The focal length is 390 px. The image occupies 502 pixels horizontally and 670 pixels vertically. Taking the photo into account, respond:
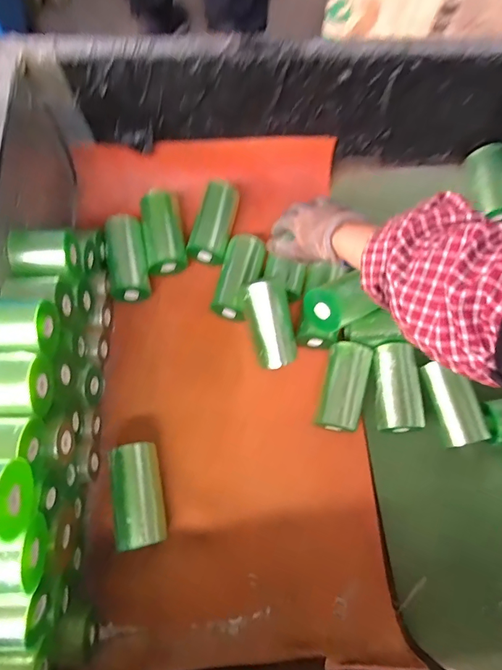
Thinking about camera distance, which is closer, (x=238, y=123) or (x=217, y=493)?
(x=217, y=493)

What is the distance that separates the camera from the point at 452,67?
0.576 metres

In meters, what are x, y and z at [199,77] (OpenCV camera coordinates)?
(-0.072, -0.354, 0.579)

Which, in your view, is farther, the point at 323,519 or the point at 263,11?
the point at 263,11

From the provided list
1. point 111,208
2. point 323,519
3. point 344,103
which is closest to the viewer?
point 323,519

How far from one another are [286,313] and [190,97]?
338 millimetres

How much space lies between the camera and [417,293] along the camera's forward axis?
1.022 ft

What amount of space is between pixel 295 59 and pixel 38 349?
49.2 cm

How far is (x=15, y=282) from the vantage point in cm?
46.7

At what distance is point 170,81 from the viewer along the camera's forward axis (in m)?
0.574

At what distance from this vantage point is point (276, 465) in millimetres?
542

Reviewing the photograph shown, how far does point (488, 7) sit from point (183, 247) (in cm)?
53.0

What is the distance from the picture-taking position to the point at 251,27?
35.06 inches

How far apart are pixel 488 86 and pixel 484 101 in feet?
0.079

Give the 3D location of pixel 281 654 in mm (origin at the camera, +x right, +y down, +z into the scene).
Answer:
(37, 391, 450)

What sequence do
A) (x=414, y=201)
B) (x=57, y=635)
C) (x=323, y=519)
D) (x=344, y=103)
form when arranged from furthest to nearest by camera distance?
(x=414, y=201) → (x=344, y=103) → (x=323, y=519) → (x=57, y=635)

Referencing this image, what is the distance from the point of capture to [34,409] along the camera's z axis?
15.07 inches

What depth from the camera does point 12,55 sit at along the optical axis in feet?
1.734

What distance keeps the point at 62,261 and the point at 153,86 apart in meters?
0.286

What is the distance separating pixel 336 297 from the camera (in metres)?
0.528

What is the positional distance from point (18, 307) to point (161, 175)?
36.2 centimetres

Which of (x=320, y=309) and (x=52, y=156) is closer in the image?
(x=320, y=309)

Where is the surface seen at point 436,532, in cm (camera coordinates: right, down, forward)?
(25.4, 27.3, 52.3)
